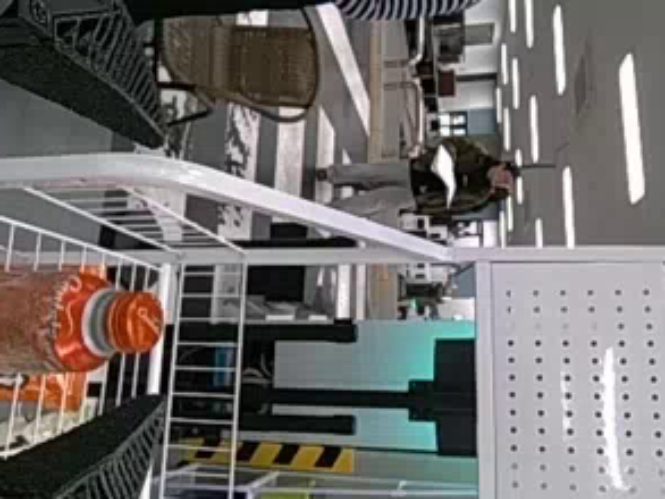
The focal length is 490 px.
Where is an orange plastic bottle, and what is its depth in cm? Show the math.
Location: (28, 320)
Opposite edges: (56, 271), (56, 373)
Span in pixels = 373 - 271 = 102 px
Actual span ~ 6.2 cm
Distance = focal length * actual span / span in pixels = 490 * 6.2 / 102 = 29.8 cm
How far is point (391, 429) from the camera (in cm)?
204.8
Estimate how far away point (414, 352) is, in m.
2.138
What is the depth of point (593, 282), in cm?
46.2
